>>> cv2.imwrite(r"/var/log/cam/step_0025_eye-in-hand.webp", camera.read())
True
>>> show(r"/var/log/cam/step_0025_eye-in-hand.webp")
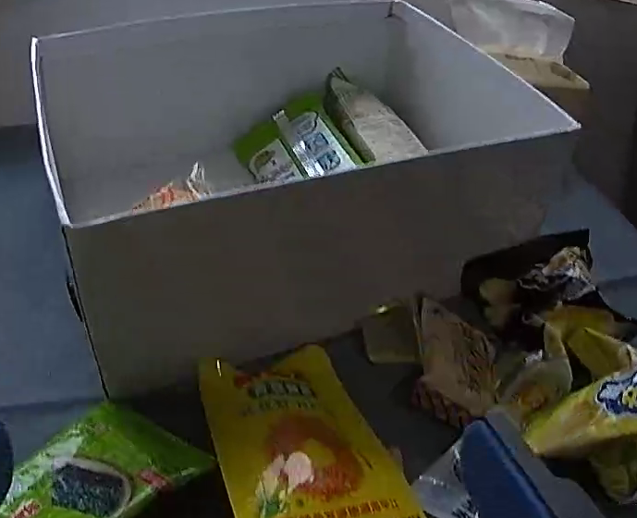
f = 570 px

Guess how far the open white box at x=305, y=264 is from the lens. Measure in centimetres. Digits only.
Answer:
26.9
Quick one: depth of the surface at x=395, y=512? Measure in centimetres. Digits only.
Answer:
23.2
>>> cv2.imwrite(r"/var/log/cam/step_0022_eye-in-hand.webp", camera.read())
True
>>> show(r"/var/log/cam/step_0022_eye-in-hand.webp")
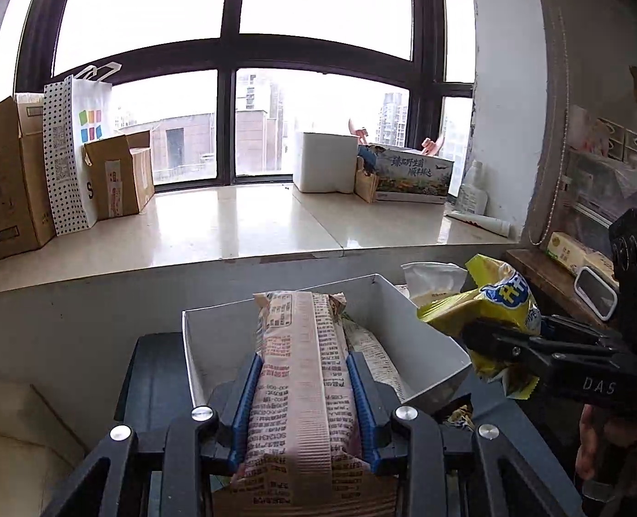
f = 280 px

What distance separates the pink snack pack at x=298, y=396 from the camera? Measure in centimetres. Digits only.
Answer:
9.5
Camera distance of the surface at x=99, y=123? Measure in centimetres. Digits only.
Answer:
55.7
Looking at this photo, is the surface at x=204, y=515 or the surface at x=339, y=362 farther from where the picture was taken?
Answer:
surface at x=339, y=362
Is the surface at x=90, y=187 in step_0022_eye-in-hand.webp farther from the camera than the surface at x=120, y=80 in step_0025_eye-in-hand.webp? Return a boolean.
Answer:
True
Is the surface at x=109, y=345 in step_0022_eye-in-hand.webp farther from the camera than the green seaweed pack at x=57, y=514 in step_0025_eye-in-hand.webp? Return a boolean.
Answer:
True
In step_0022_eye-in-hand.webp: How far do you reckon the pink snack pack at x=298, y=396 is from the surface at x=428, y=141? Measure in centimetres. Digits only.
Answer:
93.6
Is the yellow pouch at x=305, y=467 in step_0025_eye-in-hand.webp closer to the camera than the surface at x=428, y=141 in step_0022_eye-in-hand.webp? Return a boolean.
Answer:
True
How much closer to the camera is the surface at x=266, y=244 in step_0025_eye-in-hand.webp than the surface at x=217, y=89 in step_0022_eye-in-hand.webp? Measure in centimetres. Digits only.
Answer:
48.9
